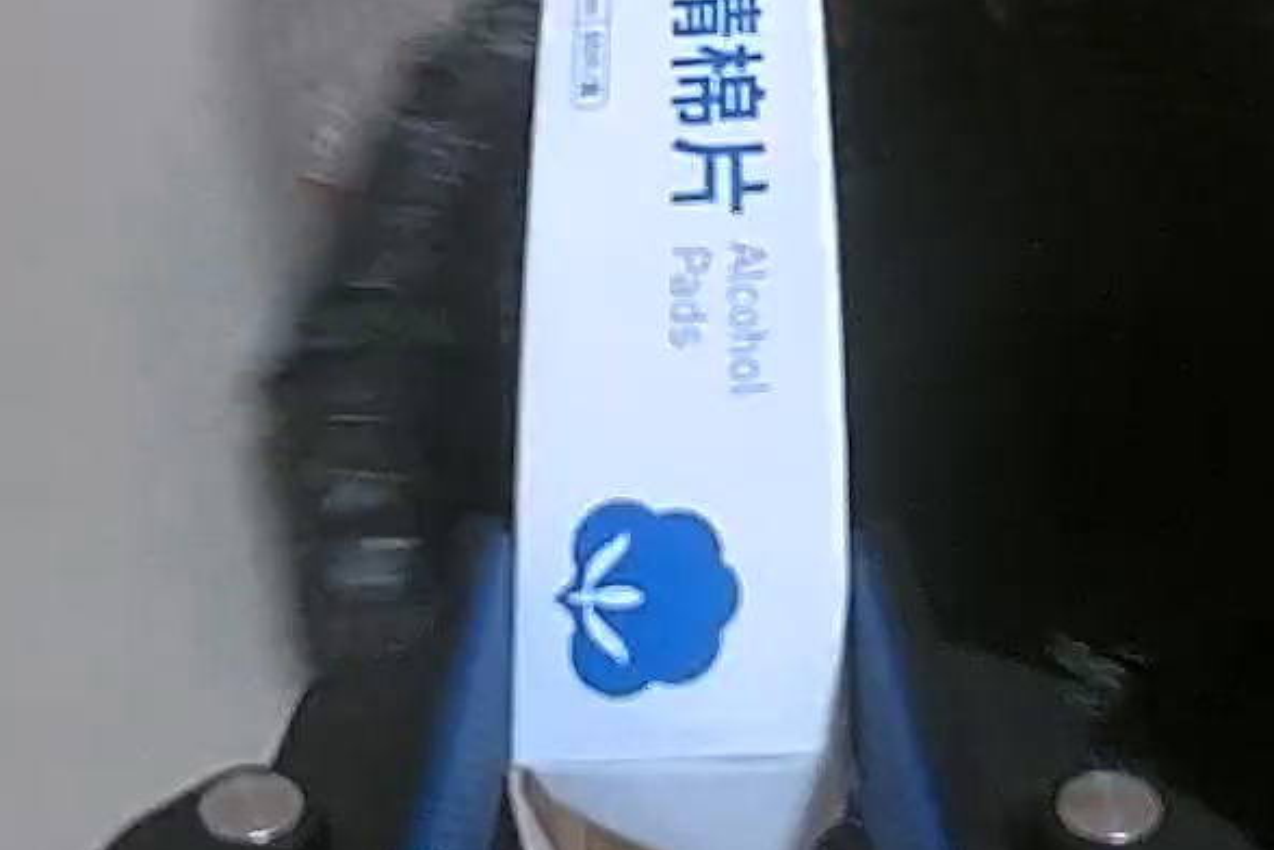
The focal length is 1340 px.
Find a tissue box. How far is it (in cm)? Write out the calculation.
Location: (679, 328)
Opposite edges: (517, 449), (845, 455)
Apparent size = sqrt((845 - 517)**2 + (455 - 449)**2) = 328 px
Actual size ~ 2.9 cm
Distance = focal length * actual size / apparent size = 1340 * 2.9 / 328 = 11.8 cm
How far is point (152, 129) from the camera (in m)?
0.31
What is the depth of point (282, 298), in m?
0.28
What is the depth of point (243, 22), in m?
0.36
